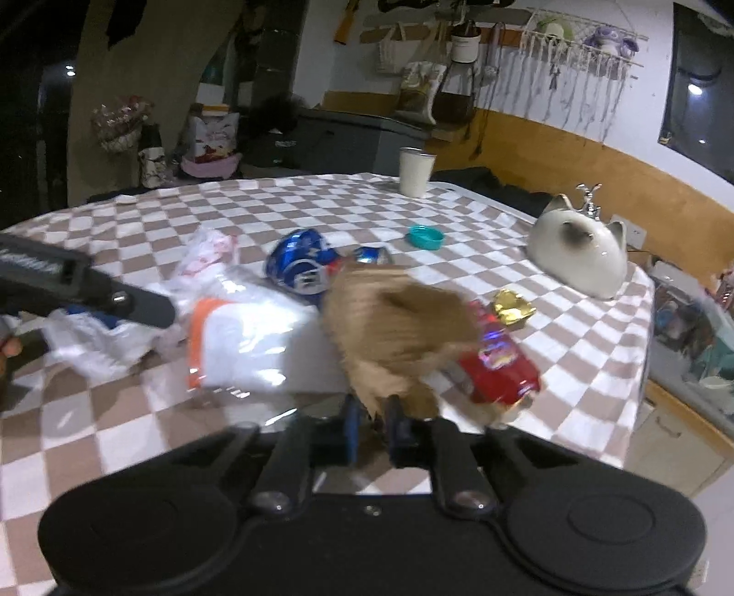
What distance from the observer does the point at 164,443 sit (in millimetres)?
147

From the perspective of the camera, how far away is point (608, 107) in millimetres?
951

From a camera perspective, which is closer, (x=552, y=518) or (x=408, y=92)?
(x=552, y=518)

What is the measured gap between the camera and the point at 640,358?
0.941 feet

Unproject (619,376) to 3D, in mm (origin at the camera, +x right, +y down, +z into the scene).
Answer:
(231, 54, 260)

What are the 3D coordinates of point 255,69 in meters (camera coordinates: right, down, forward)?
(-0.777, -1.625, 1.690)

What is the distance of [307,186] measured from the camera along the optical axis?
64.2 cm

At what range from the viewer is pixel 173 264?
0.994 ft

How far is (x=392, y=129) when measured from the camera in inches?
55.97

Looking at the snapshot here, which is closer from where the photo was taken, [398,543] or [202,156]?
[398,543]

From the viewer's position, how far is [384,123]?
54.08 inches

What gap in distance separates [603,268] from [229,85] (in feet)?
8.697

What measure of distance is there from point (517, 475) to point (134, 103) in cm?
225.9

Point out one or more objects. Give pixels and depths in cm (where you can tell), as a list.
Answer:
- red wrapper [497,361]: 20.5 cm
- brown paper bag [394,330]
- cans [298,266]: 26.2 cm

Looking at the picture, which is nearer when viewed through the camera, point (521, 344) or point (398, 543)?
point (398, 543)

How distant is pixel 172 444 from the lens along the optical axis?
0.482 ft

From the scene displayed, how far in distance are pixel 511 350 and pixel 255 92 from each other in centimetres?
232.5

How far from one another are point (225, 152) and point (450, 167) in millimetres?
1457
